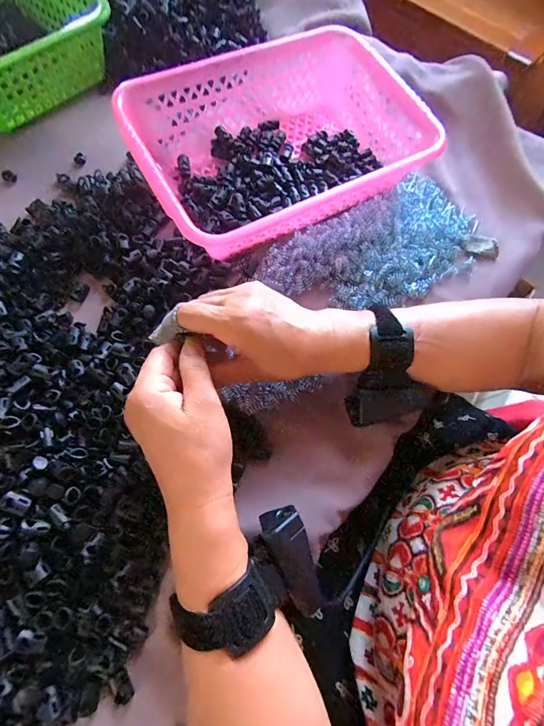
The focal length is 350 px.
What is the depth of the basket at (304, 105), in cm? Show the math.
Edge pixels: (145, 180), (401, 77)
Actual size: about 31.1 cm
Apparent size = sqrt((401 - 145)^2 + (180 - 77)^2) = 276 px
Distance from the camera = focal length * actual size / apparent size = 350 * 31.1 / 276 = 39.4 cm
